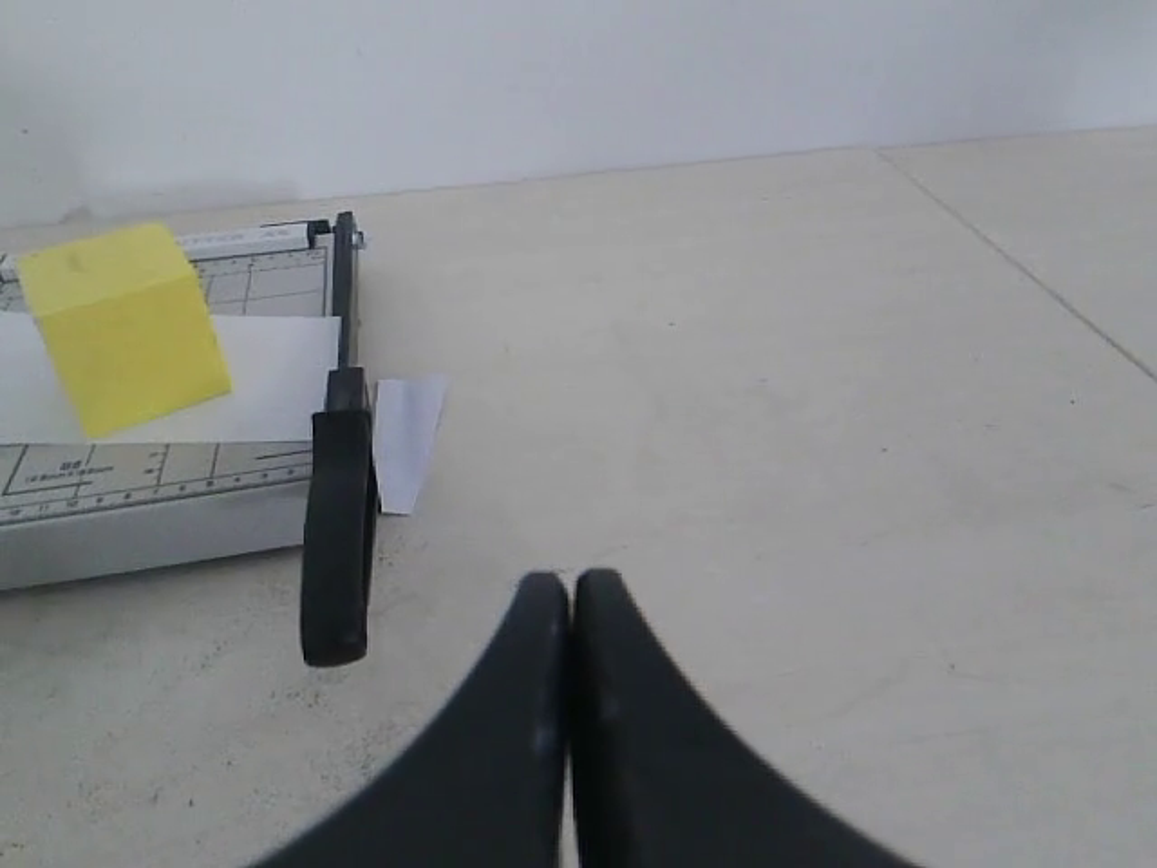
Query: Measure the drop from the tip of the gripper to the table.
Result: 16.8 cm
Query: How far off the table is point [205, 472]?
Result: 3.7 cm
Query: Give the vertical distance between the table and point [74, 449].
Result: 3.7 cm
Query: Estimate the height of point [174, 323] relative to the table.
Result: 7.7 cm
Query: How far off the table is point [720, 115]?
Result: 3.6 cm
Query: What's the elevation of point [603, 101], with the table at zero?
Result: 5.4 cm
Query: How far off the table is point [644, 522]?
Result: 0.0 cm
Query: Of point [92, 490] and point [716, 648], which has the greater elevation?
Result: Point [92, 490]
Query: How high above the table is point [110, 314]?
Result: 8.9 cm
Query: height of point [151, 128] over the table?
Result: 6.2 cm
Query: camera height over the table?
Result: 26.5 cm
